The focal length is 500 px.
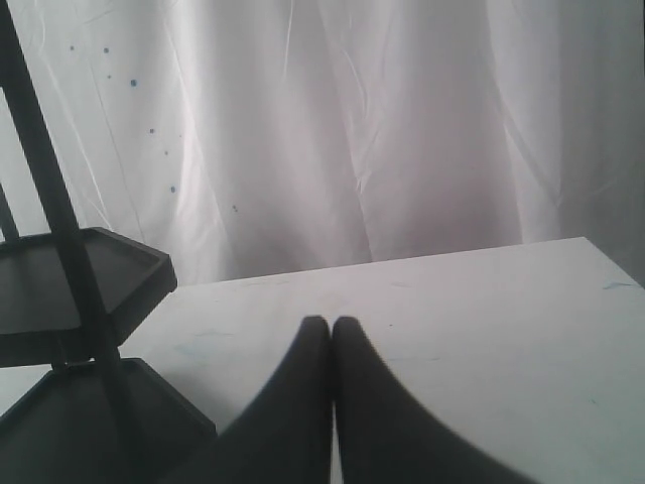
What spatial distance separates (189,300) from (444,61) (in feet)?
1.675

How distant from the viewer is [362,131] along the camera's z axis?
768mm

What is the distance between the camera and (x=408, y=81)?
733 millimetres

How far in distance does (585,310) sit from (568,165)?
27.3cm

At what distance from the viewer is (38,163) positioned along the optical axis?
0.864 feet

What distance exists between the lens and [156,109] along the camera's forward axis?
81.8 cm

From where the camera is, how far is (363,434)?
0.070m

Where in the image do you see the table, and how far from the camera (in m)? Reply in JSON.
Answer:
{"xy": [483, 303], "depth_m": 0.591}

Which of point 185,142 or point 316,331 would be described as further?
point 185,142

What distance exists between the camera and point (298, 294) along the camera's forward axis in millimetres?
699

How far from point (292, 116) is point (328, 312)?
322 millimetres

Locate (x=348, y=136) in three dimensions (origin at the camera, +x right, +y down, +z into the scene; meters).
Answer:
(0.042, -0.135, 0.775)

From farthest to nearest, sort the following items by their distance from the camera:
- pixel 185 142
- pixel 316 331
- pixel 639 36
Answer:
pixel 185 142 → pixel 639 36 → pixel 316 331

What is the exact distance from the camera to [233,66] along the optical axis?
77.4cm

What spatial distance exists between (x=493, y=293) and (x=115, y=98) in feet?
2.158

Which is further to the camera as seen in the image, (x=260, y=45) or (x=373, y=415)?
(x=260, y=45)

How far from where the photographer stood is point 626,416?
15.08 inches

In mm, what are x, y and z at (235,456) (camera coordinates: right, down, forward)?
(-11, 29, 63)

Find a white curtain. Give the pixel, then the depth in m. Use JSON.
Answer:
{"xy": [352, 131], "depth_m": 0.771}
